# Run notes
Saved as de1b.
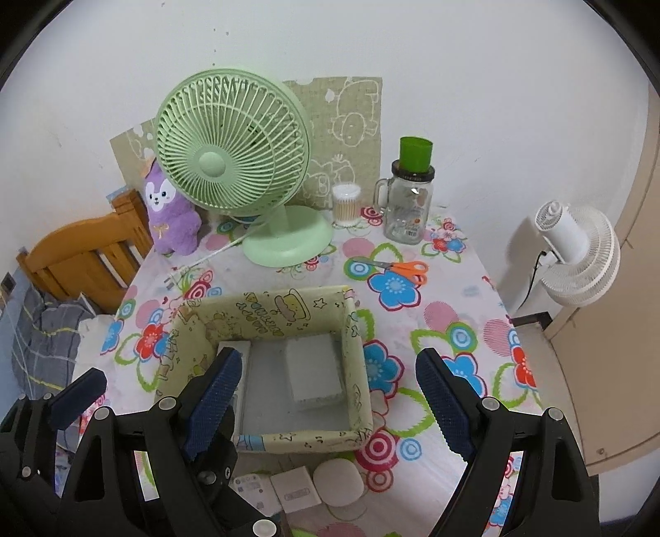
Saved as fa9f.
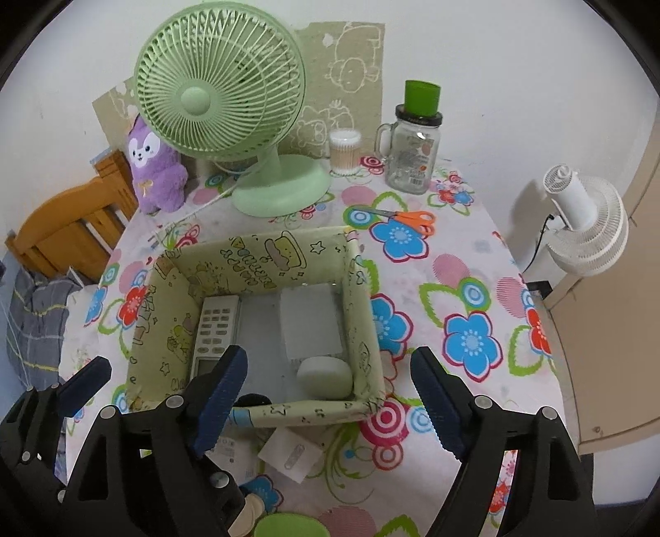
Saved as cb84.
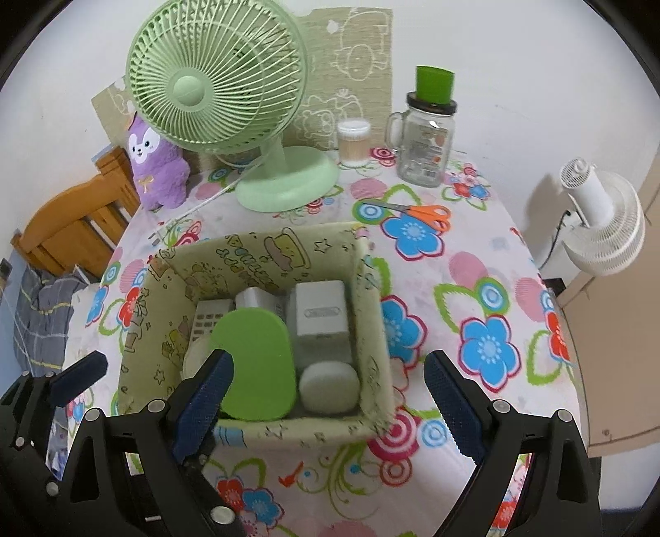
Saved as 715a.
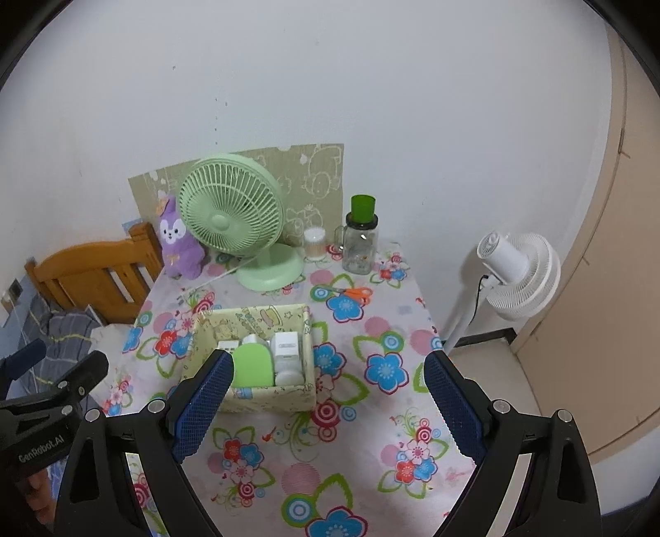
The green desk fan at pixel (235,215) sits 40.0 centimetres from the camera.
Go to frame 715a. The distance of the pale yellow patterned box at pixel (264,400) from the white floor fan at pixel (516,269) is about 71.8 centimetres.
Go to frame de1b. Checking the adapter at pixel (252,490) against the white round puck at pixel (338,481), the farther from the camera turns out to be the white round puck.
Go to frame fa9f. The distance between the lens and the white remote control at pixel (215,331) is 24.4 centimetres.
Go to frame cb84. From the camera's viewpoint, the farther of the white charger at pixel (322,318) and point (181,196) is point (181,196).
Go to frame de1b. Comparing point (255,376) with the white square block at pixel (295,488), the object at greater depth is point (255,376).
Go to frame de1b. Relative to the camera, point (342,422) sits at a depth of 24.6 centimetres.
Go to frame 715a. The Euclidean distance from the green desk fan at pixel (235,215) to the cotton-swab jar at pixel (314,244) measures 25.8 centimetres.
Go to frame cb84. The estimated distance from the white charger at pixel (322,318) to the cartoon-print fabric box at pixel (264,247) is 7.5 centimetres.
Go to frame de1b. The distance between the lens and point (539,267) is 49.2 centimetres.
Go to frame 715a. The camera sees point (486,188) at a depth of 62.3 centimetres.
